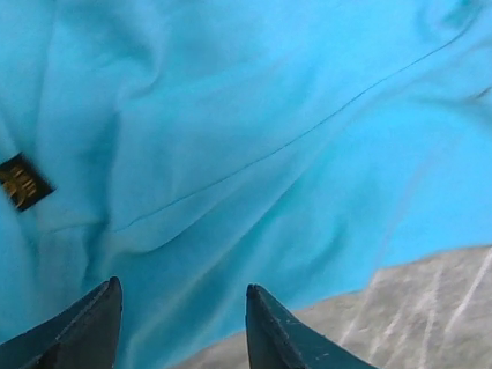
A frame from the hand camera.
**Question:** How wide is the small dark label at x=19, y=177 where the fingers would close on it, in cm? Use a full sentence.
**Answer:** Side to side, the width of the small dark label at x=19, y=177 is about 1.2 cm.

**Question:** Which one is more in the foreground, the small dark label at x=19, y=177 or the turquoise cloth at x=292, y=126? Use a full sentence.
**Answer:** Of the small dark label at x=19, y=177 and the turquoise cloth at x=292, y=126, the shallower in depth is the small dark label.

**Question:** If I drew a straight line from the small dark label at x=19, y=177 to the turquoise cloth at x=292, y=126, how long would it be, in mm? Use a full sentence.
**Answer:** Taking depth into account, the small dark label at x=19, y=177 and the turquoise cloth at x=292, y=126 are 109 mm apart.

